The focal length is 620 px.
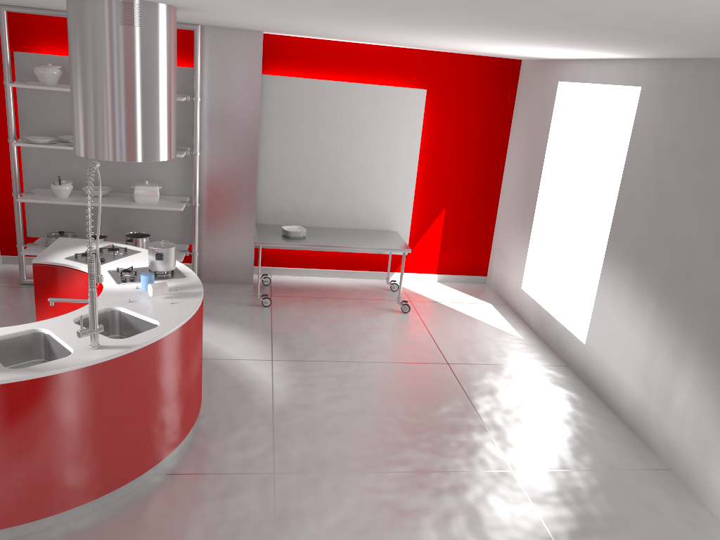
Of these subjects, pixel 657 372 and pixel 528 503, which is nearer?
pixel 528 503

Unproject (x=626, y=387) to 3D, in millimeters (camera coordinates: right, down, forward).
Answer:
(1990, 881, 4662)

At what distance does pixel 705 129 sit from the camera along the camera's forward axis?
12.9ft

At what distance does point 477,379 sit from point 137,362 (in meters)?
2.88

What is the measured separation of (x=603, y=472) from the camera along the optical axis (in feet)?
13.2

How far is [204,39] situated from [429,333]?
3551 mm

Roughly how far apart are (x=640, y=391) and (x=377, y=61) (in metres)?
4.18

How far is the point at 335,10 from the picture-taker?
3.16 m

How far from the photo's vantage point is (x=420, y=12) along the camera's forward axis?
2.84 meters

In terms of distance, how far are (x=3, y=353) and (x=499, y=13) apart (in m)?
2.89

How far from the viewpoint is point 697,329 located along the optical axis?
394 cm

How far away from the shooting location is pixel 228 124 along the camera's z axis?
626 centimetres

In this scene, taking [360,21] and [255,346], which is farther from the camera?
[255,346]

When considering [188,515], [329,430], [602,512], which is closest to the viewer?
[188,515]

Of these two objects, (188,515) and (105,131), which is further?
(105,131)

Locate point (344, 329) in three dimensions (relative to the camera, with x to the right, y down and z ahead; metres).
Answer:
(-0.15, 0.56, 5.87)

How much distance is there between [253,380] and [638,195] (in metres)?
3.20

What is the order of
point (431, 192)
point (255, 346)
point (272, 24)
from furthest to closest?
point (431, 192) → point (255, 346) → point (272, 24)

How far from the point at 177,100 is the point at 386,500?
443 cm

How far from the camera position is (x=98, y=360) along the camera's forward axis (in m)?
3.02

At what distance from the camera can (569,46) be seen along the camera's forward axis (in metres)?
4.06

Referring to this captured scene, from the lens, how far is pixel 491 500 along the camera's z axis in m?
3.66

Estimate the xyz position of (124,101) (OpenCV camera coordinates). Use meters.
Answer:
(-1.43, -1.02, 3.78)
